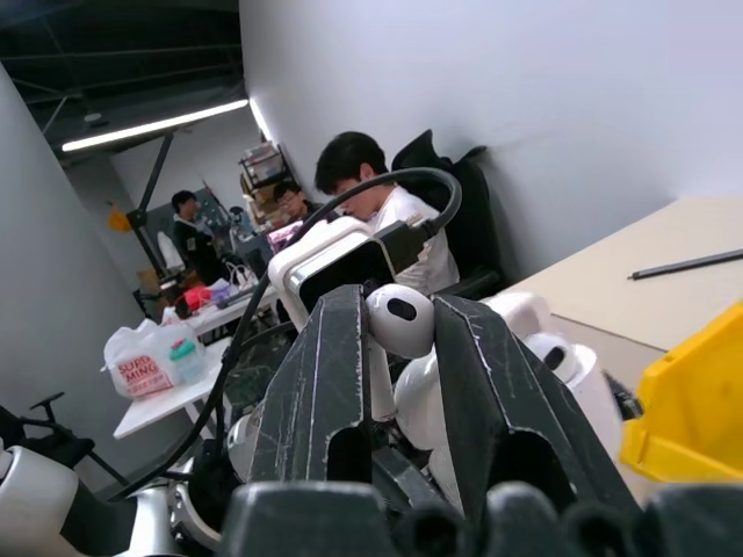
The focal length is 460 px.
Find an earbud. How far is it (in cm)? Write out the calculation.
Location: (401, 313)
Endpoints: (399, 284), (399, 354)
Apparent span = 354 - 284 = 70 px
Actual span ≈ 1.6 cm
Depth = focal length * actual span / apparent span = 460 * 1.6 / 70 = 10.5 cm
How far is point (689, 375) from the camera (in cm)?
29.4
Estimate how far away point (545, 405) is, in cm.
6.4
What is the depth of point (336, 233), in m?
0.193
